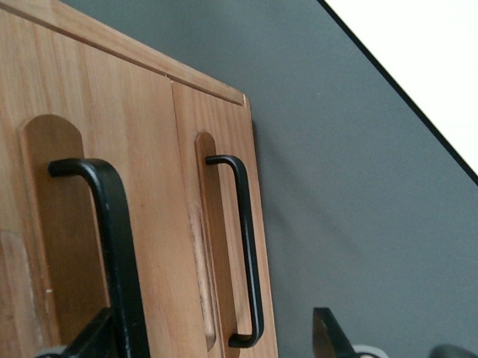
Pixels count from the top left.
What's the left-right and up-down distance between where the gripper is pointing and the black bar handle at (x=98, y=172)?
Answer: left by 1.8in; up by 2.7in
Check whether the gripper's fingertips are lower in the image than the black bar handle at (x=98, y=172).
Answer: yes
